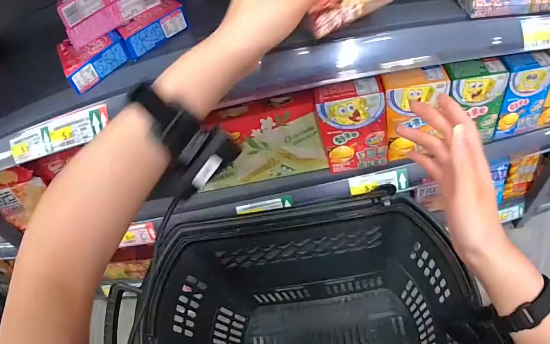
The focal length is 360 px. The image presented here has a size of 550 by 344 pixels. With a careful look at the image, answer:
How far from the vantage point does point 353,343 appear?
0.722 m

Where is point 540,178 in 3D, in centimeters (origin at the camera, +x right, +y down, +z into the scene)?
(59.7, 2.8, 65.6)

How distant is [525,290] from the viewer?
22.3cm

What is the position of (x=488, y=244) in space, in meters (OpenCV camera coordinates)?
(0.156, 0.058, 0.230)

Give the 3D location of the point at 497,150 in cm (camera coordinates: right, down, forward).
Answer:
(45.0, -3.8, 63.1)

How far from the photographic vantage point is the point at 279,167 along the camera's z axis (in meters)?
0.563

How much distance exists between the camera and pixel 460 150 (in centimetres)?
23.3

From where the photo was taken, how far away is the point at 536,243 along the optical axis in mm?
745

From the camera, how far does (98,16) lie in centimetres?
39.8

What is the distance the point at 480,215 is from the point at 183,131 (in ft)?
0.734

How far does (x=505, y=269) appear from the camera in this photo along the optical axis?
22.7cm

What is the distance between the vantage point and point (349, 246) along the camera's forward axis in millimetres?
605

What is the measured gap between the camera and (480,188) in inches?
9.02
